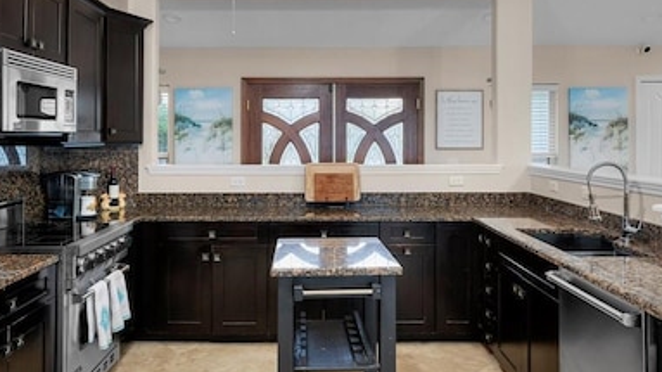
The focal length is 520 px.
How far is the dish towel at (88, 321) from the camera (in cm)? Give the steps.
Endpoints: (85, 294), (87, 344)
True span ≈ 25.7 cm
Span in pixels = √((87 - 85)² + (344 - 294)²) = 50 px
Distance = focal length × true span / span in pixels = 520 × 25.7 / 50 = 267.3 cm
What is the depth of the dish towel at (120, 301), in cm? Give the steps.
Endpoints: (115, 269), (122, 330)
True span ≈ 34.6 cm
Span in pixels = √((122 - 115)² + (330 - 269)²) = 61 px
Distance = focal length × true span / span in pixels = 520 × 34.6 / 61 = 295.0 cm
